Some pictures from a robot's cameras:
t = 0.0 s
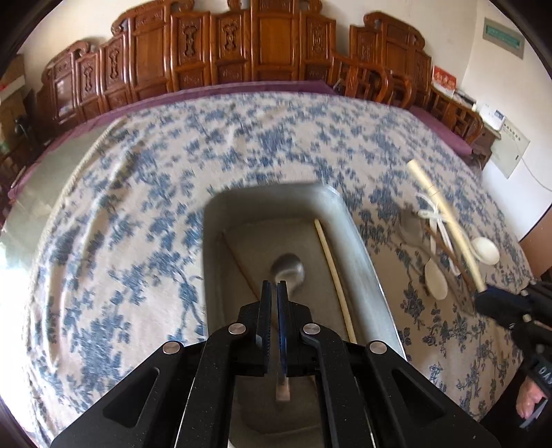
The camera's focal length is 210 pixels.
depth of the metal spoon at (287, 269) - 197 millimeters.
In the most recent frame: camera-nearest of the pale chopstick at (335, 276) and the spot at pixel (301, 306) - The spot at pixel (301, 306).
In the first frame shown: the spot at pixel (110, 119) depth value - 721 millimeters.
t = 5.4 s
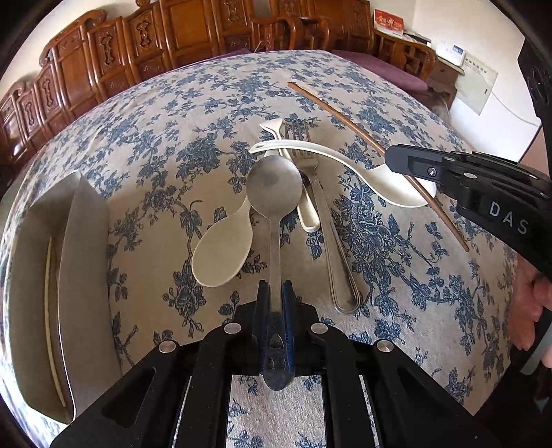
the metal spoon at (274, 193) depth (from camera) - 154 millimeters.
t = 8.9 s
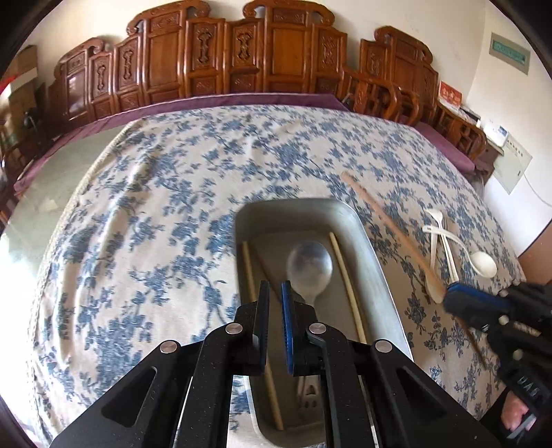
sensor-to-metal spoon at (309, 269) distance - 189 millimeters.
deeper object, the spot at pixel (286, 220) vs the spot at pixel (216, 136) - The spot at pixel (216, 136).
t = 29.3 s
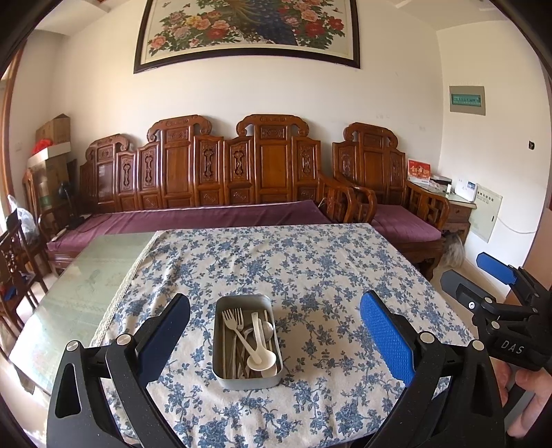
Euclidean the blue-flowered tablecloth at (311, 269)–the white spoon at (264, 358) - 342 millimeters.
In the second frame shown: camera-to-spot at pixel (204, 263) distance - 122 millimeters.
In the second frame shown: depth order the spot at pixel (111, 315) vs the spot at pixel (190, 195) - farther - The spot at pixel (190, 195).
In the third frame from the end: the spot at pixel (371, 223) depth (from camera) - 154 millimeters.
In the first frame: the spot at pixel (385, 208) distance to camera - 257 millimeters.
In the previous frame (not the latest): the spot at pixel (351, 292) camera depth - 203 millimeters.
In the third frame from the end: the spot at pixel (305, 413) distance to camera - 91 millimeters.
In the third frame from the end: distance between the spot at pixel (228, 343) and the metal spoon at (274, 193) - 110 millimeters.
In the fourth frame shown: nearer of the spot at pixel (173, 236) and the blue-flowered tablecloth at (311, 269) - The blue-flowered tablecloth at (311, 269).
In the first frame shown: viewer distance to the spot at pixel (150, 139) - 338 millimeters.
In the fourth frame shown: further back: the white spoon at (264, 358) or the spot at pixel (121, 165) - The spot at pixel (121, 165).
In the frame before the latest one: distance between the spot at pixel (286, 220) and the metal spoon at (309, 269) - 64 millimeters.
